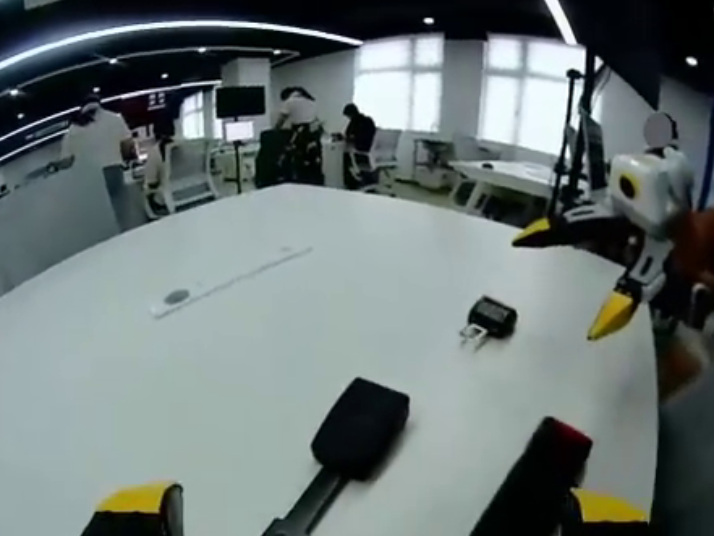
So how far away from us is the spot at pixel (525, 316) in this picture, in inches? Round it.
16 inches or so.
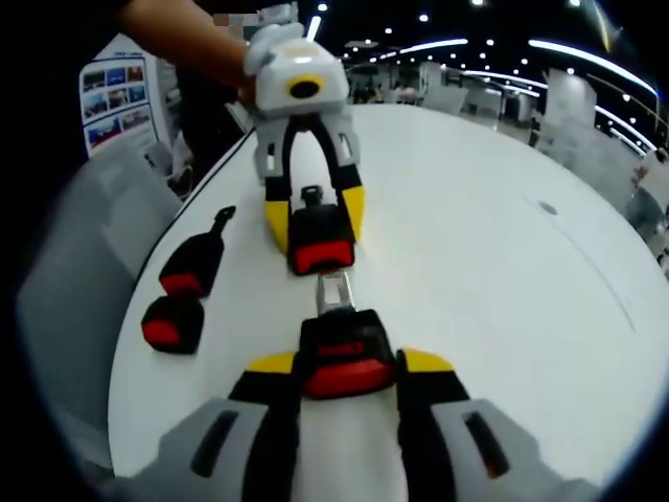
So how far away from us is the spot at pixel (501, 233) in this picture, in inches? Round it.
8 inches or so.
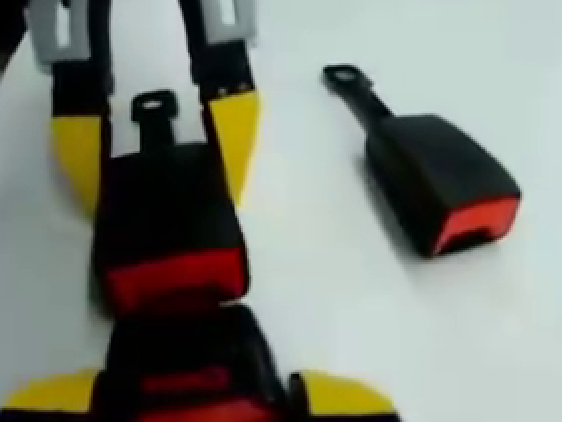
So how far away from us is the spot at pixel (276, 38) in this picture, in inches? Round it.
12 inches or so.
